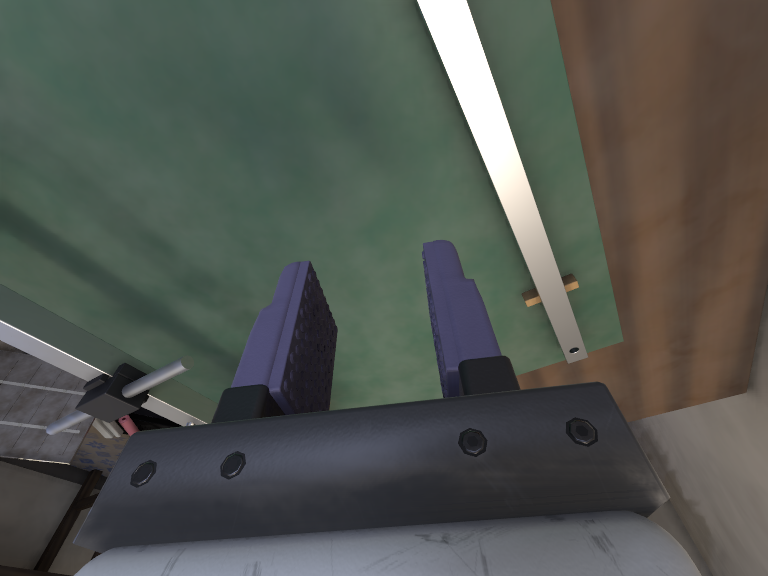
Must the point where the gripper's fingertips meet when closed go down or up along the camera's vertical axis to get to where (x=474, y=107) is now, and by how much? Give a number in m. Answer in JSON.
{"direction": "up", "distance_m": 0.090}

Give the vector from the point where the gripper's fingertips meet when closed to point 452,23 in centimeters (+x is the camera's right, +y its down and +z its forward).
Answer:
(3.3, -11.5, 1.7)

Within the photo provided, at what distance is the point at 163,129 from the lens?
0.19 meters

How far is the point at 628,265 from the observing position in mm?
279

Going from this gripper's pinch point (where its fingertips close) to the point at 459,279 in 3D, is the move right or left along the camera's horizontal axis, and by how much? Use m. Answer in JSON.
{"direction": "right", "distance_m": 0.025}

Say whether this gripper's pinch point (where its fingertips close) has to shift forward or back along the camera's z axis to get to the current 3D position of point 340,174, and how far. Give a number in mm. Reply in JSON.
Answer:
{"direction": "forward", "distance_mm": 79}

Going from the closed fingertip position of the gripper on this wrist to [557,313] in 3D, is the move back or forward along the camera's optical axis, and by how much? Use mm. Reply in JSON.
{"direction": "forward", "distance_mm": 139}

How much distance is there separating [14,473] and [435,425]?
3.44 metres

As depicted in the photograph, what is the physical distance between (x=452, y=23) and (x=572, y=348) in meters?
0.27

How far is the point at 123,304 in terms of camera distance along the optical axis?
27.8cm

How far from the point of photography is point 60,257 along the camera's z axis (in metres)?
0.25

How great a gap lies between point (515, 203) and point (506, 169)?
2.3 centimetres

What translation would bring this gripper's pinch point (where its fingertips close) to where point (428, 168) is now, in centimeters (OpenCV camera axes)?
(3.0, -7.4, 7.8)

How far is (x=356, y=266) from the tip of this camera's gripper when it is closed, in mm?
129

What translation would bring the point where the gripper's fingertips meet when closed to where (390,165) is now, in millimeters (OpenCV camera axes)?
(7, -75, 76)

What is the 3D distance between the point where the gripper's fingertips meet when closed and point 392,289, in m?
0.14

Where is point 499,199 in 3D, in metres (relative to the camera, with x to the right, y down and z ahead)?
(0.069, -0.053, 0.205)

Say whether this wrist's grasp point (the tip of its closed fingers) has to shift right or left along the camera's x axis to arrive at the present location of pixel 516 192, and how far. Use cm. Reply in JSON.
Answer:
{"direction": "right", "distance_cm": 8.1}

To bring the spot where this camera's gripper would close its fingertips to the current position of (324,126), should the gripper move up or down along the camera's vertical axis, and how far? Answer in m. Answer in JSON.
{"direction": "up", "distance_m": 0.091}

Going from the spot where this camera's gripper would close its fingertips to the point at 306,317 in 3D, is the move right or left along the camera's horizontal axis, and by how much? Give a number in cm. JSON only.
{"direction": "left", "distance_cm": 2.1}
